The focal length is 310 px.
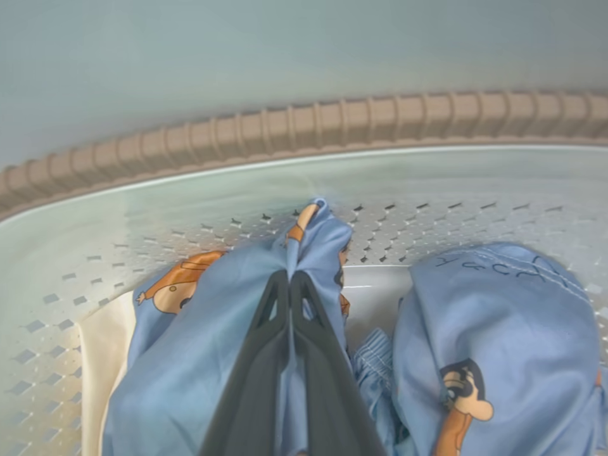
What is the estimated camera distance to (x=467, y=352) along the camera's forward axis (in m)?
0.134

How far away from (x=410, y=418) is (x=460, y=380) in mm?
28

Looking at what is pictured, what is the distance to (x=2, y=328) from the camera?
0.113m

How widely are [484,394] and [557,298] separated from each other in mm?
56

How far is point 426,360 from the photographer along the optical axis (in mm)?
145

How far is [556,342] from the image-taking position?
129mm

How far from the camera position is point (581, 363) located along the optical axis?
12.4 centimetres

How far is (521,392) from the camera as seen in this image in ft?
0.406

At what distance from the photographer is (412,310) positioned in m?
0.161

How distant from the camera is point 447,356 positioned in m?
0.139

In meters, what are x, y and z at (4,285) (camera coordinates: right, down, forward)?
(-0.114, 0.022, 0.107)

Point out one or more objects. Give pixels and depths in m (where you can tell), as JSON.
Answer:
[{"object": "basket", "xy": [323, 123]}, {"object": "cream cloth", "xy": [99, 354]}, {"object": "clothes", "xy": [497, 316], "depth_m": 0.137}]

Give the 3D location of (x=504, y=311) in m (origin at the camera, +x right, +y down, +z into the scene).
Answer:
(0.088, 0.037, 0.137)
